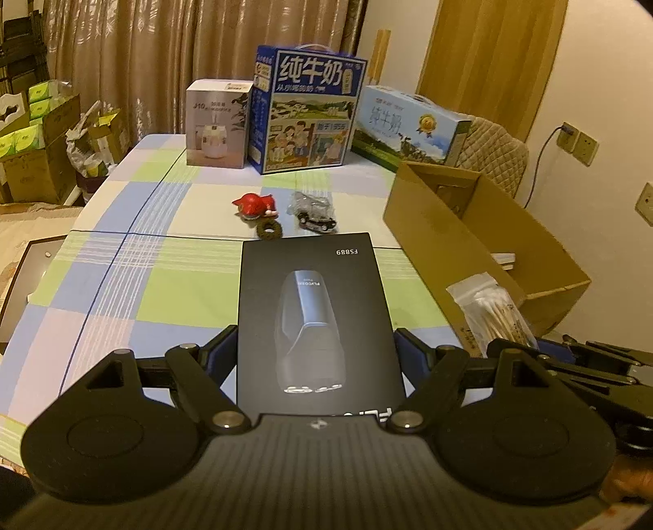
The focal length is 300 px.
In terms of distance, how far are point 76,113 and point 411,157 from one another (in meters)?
1.343

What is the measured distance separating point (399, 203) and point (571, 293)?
1.076 ft

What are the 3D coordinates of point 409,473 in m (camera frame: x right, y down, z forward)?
(0.017, 0.039, 0.044)

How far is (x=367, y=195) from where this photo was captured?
0.648 meters

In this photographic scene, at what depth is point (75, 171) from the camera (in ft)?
2.995

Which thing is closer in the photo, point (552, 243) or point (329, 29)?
point (552, 243)

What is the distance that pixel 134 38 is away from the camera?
1.030 m

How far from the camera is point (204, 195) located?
54.2 centimetres

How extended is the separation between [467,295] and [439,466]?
0.170 m

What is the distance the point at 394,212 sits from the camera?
1.765 feet

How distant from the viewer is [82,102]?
3.766 ft

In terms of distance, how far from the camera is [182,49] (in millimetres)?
1129

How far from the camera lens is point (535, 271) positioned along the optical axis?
447mm

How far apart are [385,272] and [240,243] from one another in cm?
23.1

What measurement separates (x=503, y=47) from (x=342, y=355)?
103.7 centimetres

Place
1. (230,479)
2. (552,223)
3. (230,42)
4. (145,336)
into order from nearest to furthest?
(230,479), (145,336), (552,223), (230,42)

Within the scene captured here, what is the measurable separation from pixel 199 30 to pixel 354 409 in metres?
1.631

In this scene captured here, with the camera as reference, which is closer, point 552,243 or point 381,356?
point 381,356

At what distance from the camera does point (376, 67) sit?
1006mm

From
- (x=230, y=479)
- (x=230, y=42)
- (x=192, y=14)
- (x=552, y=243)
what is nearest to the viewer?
(x=230, y=479)

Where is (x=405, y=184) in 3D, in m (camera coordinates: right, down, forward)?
(0.146, -0.128, 0.498)

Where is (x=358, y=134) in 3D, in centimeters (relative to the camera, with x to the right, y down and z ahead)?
(10.6, -34.7, 79.0)

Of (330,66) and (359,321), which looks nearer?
(359,321)
